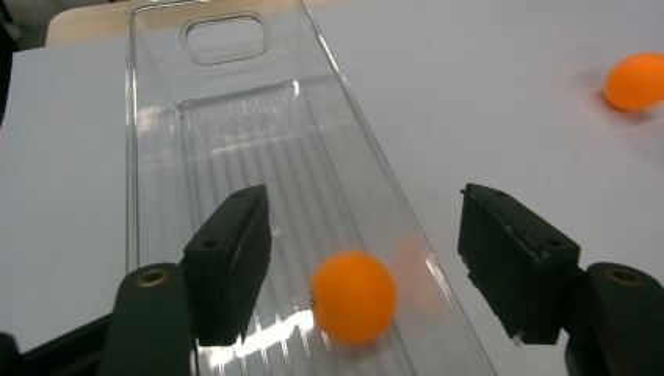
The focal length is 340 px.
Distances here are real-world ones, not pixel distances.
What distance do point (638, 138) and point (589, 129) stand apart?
3.3 centimetres

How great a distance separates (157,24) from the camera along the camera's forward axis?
7.92 inches

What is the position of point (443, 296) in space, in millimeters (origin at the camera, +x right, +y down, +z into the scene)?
(60, 59, 183)

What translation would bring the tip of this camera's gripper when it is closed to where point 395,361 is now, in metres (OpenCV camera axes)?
(0.021, 0.077, 0.052)

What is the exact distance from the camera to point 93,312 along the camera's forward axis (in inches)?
7.09

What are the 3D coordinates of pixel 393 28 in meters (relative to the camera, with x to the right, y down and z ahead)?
(0.056, -0.146, 0.311)

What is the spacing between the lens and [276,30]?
23.1 centimetres

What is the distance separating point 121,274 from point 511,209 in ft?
0.657

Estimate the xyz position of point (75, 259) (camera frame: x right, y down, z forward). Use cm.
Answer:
(-14.8, 4.1, 19.5)

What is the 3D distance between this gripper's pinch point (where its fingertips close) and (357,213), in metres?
0.096

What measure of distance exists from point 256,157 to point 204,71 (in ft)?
0.244

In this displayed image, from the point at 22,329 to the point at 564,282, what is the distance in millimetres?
240

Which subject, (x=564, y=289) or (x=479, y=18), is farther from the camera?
(x=479, y=18)

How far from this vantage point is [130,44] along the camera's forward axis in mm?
176

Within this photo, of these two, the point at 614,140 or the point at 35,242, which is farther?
the point at 614,140

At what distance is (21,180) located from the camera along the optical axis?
0.221m

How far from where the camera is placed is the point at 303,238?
19.9 centimetres

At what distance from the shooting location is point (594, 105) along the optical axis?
0.865ft

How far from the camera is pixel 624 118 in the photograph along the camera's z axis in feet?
0.845

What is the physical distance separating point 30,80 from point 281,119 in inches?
8.08

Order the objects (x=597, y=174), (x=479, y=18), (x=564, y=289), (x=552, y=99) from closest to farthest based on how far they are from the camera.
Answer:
1. (x=564, y=289)
2. (x=597, y=174)
3. (x=552, y=99)
4. (x=479, y=18)

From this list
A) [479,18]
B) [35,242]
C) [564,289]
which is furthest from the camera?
[479,18]

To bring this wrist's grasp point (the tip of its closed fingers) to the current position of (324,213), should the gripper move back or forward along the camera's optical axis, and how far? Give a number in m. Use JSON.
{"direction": "forward", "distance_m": 0.095}

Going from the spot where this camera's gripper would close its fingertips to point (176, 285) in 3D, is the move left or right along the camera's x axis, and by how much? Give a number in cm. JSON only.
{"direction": "left", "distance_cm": 3.8}

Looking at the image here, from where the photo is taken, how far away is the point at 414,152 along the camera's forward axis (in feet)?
0.772

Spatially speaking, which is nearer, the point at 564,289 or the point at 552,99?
the point at 564,289

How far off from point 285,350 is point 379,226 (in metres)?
0.085
